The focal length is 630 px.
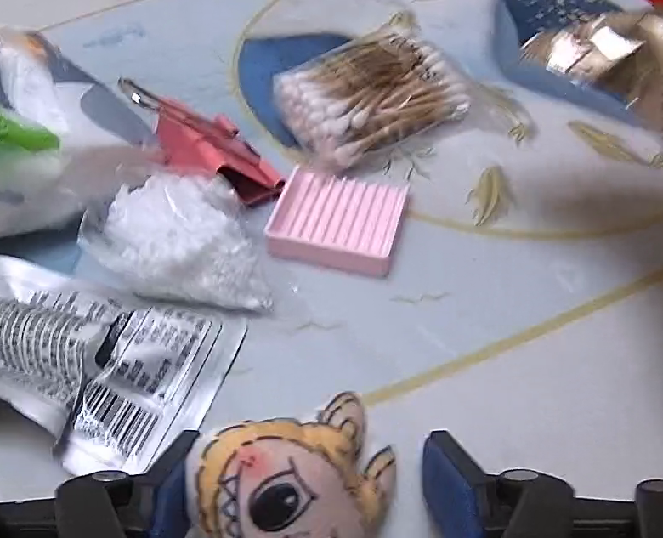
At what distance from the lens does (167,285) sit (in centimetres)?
19.2

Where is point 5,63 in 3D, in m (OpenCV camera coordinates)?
(-0.128, -0.083, 0.219)

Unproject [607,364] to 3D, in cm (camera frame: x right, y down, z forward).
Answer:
(8.8, 3.0, 18.8)

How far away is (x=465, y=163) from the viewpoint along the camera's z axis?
248 mm

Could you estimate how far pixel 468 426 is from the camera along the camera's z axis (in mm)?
177

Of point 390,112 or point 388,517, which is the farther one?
point 390,112

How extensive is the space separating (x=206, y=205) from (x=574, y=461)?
13.5cm

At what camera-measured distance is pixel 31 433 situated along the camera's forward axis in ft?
0.575

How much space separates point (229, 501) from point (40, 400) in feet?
0.252

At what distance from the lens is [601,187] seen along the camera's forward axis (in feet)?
0.787

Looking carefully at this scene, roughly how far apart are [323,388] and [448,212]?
0.085 metres

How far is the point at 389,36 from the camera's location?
0.863 ft

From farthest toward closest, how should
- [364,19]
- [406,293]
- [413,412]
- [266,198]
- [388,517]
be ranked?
[364,19] > [266,198] > [406,293] > [413,412] > [388,517]

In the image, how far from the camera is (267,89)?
0.926ft

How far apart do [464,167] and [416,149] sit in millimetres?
21

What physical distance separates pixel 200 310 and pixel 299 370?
39mm

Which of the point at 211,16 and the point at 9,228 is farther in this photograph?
the point at 211,16

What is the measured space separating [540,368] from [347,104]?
121 mm

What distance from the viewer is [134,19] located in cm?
33.5

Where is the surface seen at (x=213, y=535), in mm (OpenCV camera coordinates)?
(-24, 54, 120)

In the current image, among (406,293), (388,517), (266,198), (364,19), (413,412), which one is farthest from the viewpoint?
(364,19)

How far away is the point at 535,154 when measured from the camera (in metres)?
0.252

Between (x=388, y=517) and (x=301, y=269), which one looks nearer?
(x=388, y=517)
